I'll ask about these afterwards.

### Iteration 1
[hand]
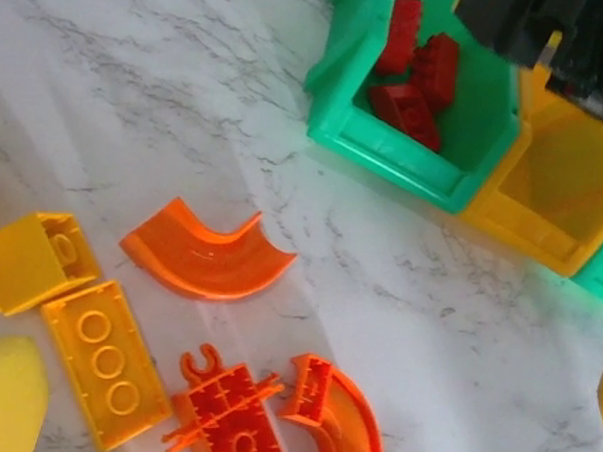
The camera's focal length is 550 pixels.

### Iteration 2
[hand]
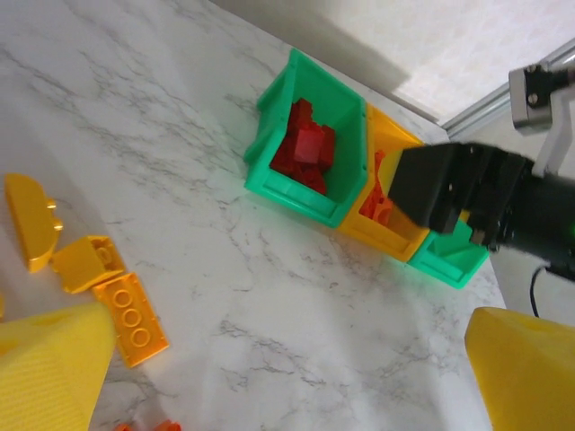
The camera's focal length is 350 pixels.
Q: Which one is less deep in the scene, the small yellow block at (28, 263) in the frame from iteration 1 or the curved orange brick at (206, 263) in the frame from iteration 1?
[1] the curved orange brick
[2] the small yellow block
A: [2] the small yellow block
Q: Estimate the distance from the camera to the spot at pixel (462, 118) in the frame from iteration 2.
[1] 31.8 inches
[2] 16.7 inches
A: [1] 31.8 inches
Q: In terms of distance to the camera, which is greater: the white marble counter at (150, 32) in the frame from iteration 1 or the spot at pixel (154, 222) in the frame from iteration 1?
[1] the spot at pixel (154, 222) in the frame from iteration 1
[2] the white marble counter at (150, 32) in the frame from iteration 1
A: [2] the white marble counter at (150, 32) in the frame from iteration 1
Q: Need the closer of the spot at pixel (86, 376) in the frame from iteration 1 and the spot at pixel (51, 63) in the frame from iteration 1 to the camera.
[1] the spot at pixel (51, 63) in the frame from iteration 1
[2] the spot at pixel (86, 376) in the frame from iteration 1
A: [2] the spot at pixel (86, 376) in the frame from iteration 1
